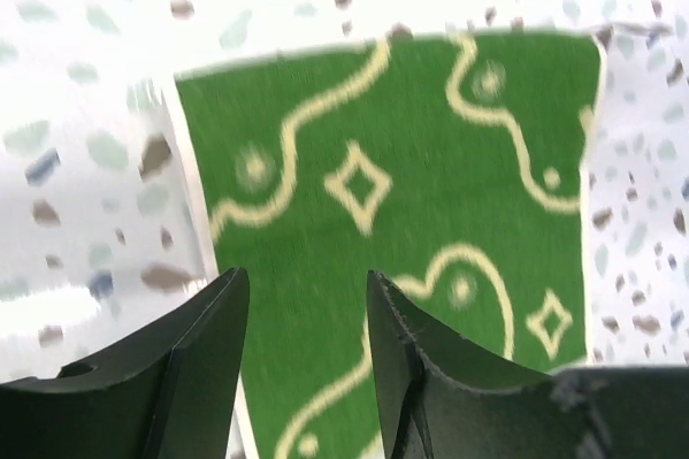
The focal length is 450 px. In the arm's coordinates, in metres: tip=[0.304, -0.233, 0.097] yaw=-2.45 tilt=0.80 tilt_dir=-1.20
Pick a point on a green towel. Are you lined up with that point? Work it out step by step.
Green towel: at (416, 160)
Spot straight below the gripper: (262, 241)
Gap right in the picture: about 0.085 m
Gap up in the picture: about 0.040 m
Picture right, in the arm's axes = (cos(yaw), sin(yaw)) = (cos(-2.45), sin(-2.45)) = (-0.770, -0.638)
Picture up, in the arm's axes = (-sin(yaw), cos(yaw)) = (0.638, -0.770)
Move = gap right * picture right + gap up * picture up = 0.085 * (-0.770, -0.638) + 0.040 * (0.638, -0.770) = (-0.040, -0.085) m
Target = tip + move = (0.304, -0.233) + (-0.040, -0.085) = (0.264, -0.318) m
Distance to move = sqrt((-0.040)^2 + (-0.085)^2) = 0.094 m
Lined up (within 0.02 m)? 0.094 >= 0.02, so no
